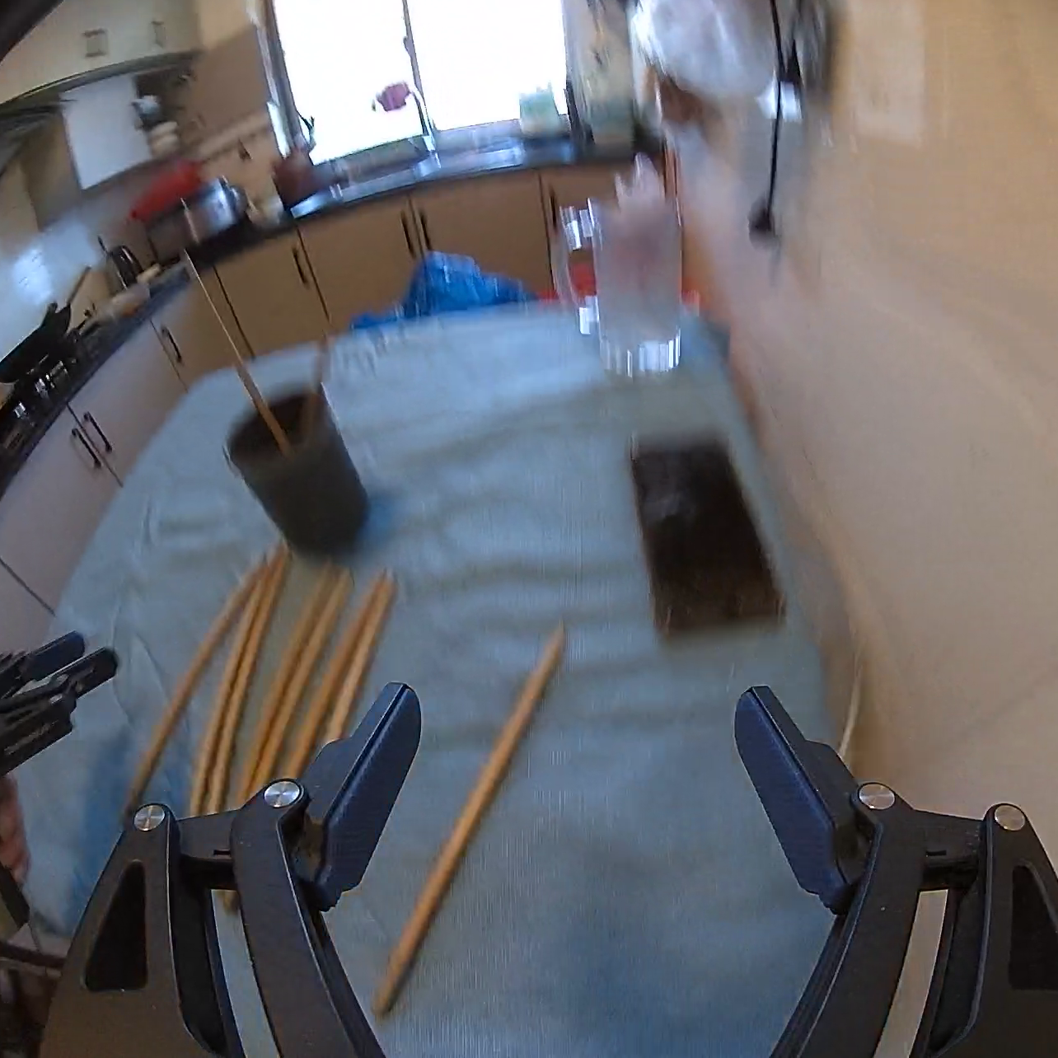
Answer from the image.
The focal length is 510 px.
Were the dark cup at (x=308, y=490) exchanged with an item placed at the very middle of the picture, in which direction, left or right, would the dark cup at (x=308, y=490) be carried? right
If the picture were rotated 90 degrees to the left, would the dark phone at (x=711, y=576) sit above or below the dark cup at (x=308, y=490)? above
